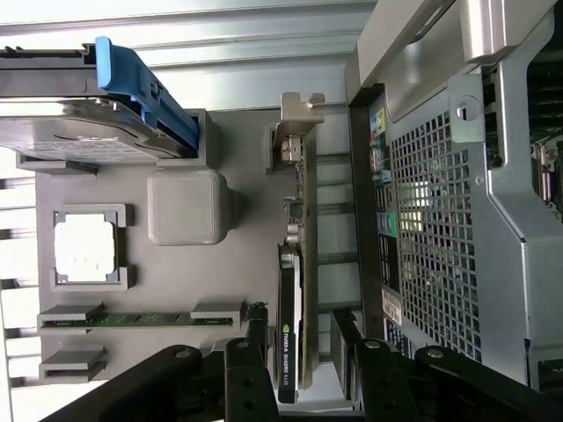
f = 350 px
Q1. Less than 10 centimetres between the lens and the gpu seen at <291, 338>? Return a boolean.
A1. false

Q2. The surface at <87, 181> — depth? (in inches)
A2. 10.5

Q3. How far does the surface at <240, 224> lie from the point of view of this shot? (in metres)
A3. 0.271

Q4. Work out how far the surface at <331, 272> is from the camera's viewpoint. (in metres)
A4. 0.278

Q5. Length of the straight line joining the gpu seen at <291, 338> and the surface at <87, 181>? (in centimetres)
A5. 19.7

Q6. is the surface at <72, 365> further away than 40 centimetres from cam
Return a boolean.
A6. false

